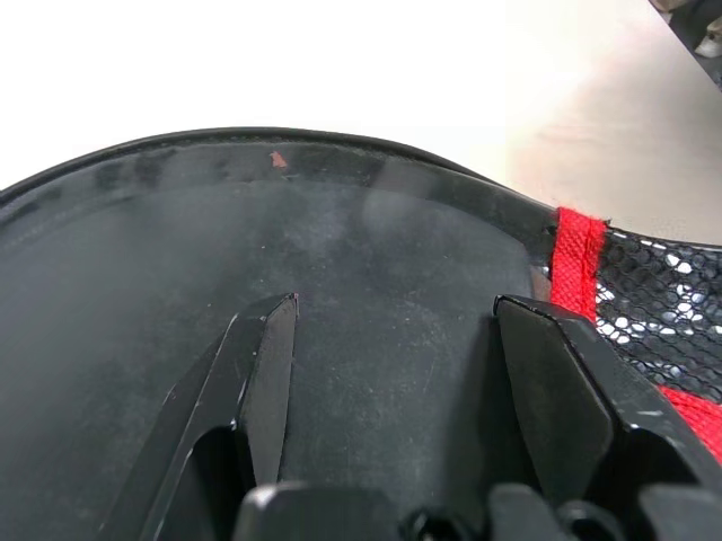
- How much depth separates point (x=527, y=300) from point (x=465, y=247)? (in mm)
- 25 mm
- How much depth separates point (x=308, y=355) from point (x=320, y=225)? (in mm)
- 26 mm
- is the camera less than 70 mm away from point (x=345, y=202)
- no
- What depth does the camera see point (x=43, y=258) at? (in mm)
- 120 mm
